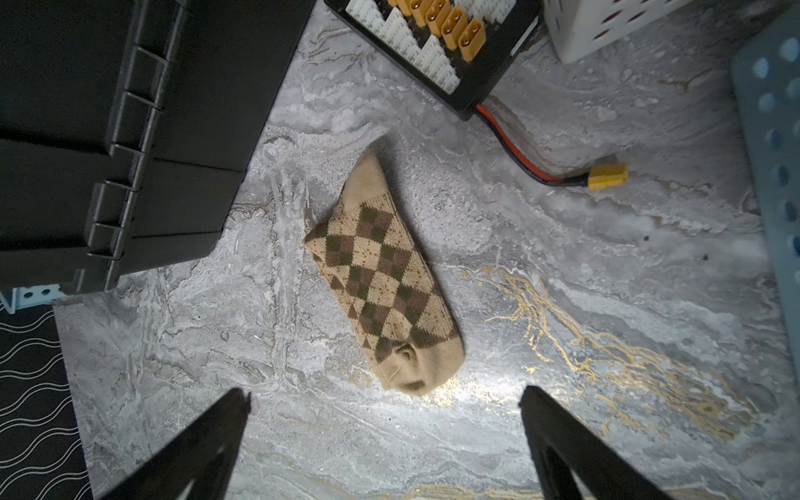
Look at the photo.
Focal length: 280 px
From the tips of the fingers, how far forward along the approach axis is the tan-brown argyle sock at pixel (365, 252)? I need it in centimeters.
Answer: 13.7 cm
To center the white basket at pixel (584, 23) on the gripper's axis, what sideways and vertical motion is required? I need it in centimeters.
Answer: 8.7 cm right; 11.5 cm up
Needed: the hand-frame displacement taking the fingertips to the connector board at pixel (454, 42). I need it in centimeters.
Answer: 4.0 cm right; 11.6 cm up; 15.2 cm forward
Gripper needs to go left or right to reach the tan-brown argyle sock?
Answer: left
